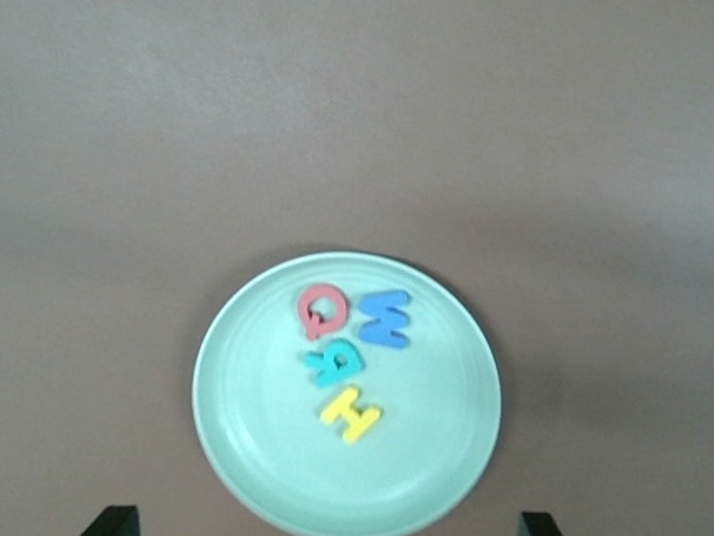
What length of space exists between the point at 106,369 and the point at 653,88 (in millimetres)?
403

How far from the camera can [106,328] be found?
0.443m

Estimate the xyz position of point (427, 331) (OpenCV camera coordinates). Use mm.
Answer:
(46, 42, 420)

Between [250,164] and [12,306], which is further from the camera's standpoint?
[12,306]

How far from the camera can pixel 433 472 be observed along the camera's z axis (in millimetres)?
430

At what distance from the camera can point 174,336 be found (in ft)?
1.445

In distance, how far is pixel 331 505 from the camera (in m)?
0.440

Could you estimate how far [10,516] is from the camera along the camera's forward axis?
475 mm

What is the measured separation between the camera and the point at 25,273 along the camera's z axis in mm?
441

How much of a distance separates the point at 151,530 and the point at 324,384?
0.180 metres

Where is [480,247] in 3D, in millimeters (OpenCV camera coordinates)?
(79, -13, 412)

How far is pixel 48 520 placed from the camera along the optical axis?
1.553 feet

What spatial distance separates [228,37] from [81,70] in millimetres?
98

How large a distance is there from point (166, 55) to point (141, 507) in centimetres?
31.6

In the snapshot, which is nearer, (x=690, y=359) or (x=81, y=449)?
(x=690, y=359)

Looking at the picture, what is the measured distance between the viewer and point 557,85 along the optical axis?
392 mm

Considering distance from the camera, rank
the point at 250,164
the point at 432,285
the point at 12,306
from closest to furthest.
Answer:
1. the point at 432,285
2. the point at 250,164
3. the point at 12,306

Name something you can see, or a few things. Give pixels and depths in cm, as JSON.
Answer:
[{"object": "teal letter", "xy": [333, 364], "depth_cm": 42.3}, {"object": "mint plate", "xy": [407, 485], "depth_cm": 43.5}]
